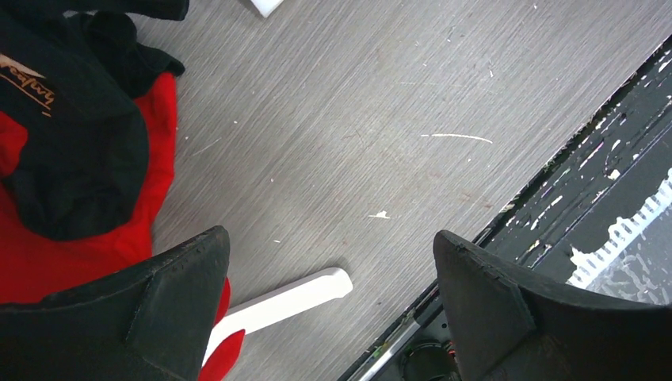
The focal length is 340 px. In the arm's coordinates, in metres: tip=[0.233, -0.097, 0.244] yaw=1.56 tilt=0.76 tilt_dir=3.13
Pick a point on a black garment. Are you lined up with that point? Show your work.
Black garment: at (73, 182)
Where the gripper would land if it went straight down: (332, 184)
Error right in the picture: about -0.259 m
Error up in the picture: about 0.005 m
Picture right, in the arm's axes = (cos(yaw), sin(yaw)) = (cos(1.56), sin(1.56)) = (0.011, 1.000)
Picture up, in the arm's axes = (-sin(yaw), cos(yaw)) = (-1.000, 0.011)
Move = error right * picture right + error up * picture up = -0.259 * (0.011, 1.000) + 0.005 * (-1.000, 0.011) = (-0.008, -0.259) m
Goal = tip + move = (0.233, -0.097) + (-0.008, -0.259) = (0.225, -0.356) m
Distance to move = sqrt((-0.008)^2 + (-0.259)^2) = 0.259 m
Lined up (within 0.02 m)? 0.259 >= 0.02, so no
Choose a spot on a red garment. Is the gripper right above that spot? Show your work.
Red garment: at (47, 266)
Where the gripper would land if it went straight down: (332, 184)
Error right in the picture: about -0.241 m
Error up in the picture: about -0.061 m
Picture right, in the arm's axes = (cos(yaw), sin(yaw)) = (cos(1.56), sin(1.56)) = (0.011, 1.000)
Picture up, in the arm's axes = (-sin(yaw), cos(yaw)) = (-1.000, 0.011)
Move = error right * picture right + error up * picture up = -0.241 * (0.011, 1.000) + (-0.061) * (-1.000, 0.011) = (0.058, -0.242) m
Goal = tip + move = (0.233, -0.097) + (0.058, -0.242) = (0.291, -0.339) m
Distance to move = sqrt(0.058^2 + (-0.242)^2) = 0.249 m
Lined up (within 0.02 m)? 0.249 >= 0.02, so no
